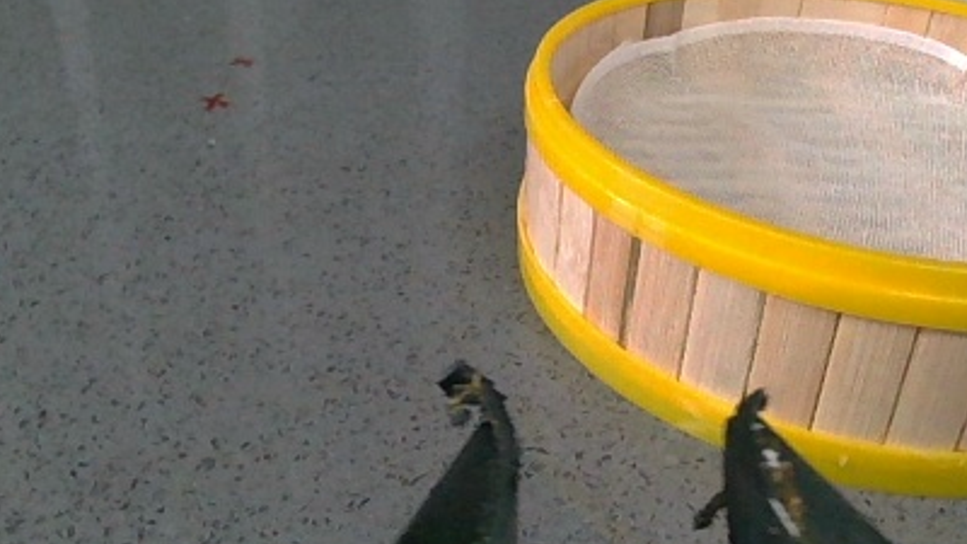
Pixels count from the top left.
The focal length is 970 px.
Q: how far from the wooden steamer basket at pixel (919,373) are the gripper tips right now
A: approximately 144 mm
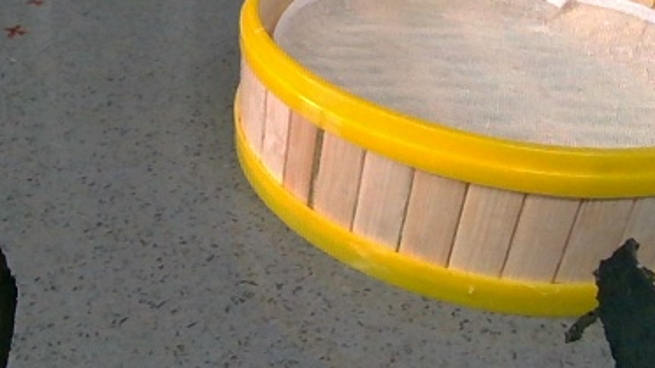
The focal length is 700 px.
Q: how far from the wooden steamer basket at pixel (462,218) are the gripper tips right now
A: approximately 137 mm
